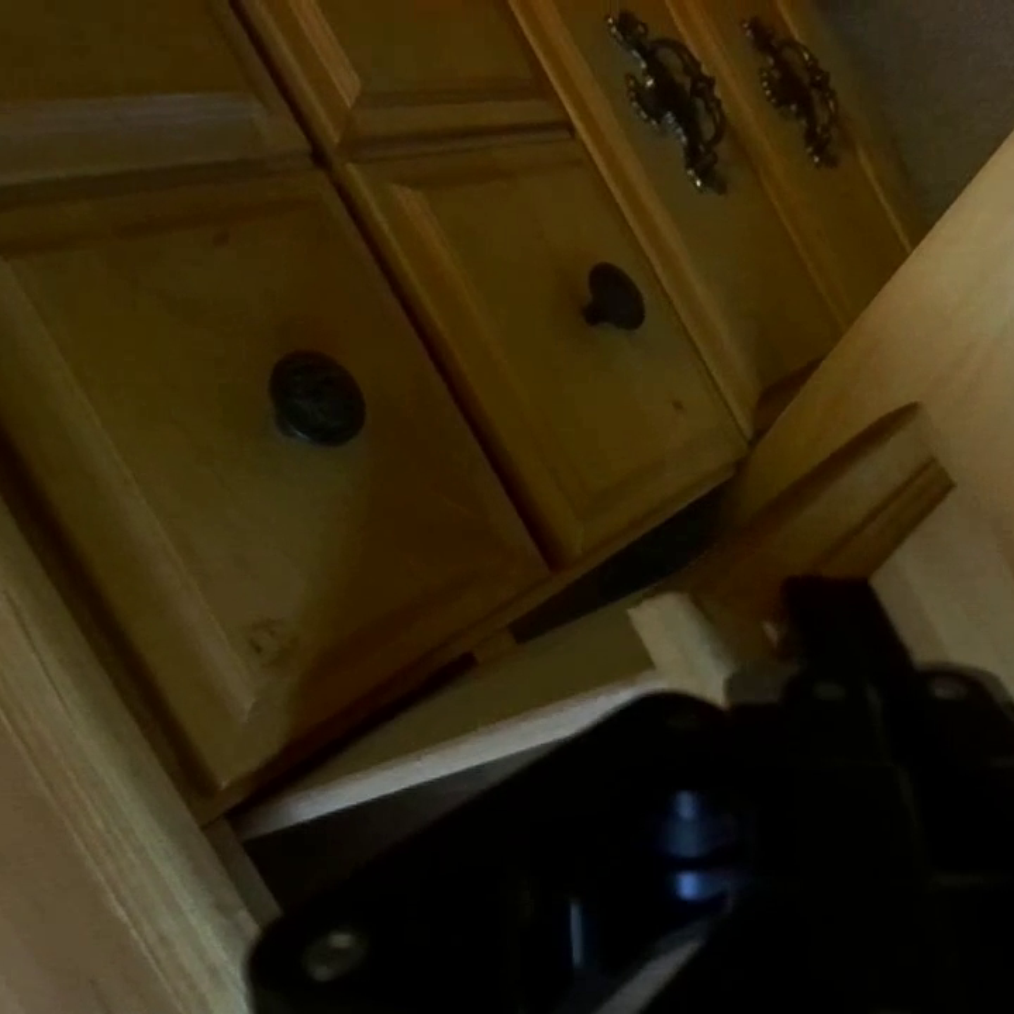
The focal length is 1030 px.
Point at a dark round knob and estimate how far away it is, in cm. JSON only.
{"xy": [320, 403], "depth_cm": 31.1}
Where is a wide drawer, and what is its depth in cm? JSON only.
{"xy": [295, 547], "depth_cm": 31.0}
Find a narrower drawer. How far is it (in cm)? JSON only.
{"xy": [595, 399], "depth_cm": 42.7}
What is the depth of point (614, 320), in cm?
43.2
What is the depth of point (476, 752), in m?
0.224
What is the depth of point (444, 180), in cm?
41.3
